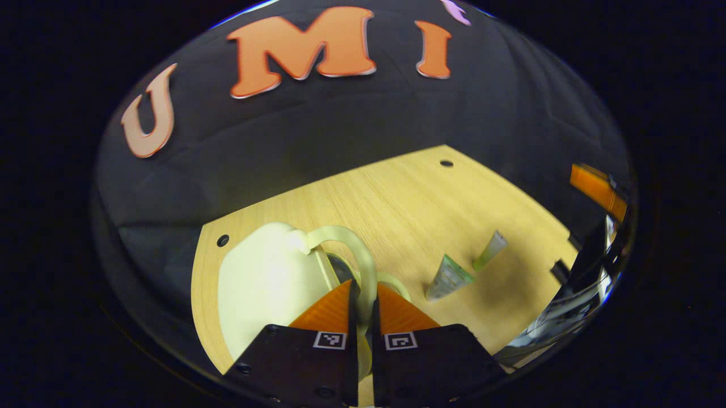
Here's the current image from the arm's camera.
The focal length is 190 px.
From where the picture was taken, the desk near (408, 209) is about 45 cm away.
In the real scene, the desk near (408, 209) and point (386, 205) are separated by 6 cm, point to point.
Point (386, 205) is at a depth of 48 cm.
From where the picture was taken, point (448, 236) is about 37 cm away.
